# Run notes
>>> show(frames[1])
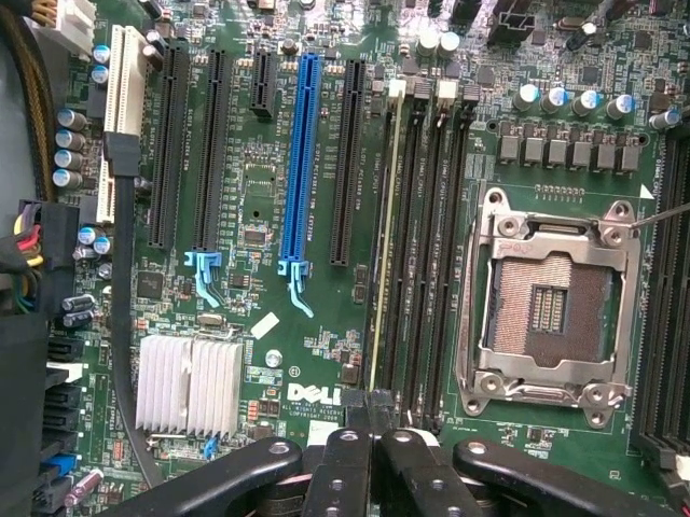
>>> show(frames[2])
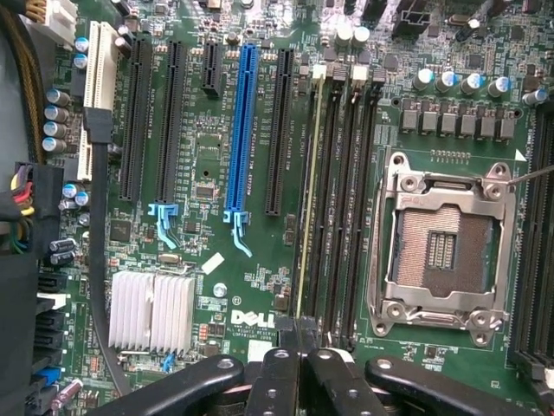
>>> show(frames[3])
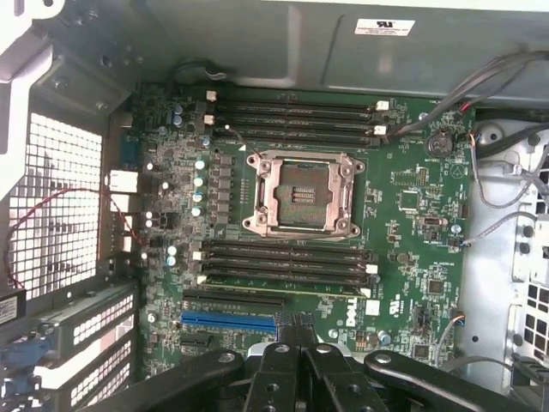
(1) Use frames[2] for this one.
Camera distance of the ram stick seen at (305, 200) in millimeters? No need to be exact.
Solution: about 191 millimeters
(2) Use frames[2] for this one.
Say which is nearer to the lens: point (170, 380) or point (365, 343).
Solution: point (170, 380)
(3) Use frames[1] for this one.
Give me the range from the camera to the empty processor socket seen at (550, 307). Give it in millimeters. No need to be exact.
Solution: about 188 millimeters
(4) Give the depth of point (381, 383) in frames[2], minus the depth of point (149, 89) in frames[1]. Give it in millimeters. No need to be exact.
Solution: -101 millimeters
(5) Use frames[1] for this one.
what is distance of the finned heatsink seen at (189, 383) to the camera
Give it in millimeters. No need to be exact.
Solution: about 190 millimeters
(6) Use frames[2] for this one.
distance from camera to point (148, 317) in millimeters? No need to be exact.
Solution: about 189 millimeters
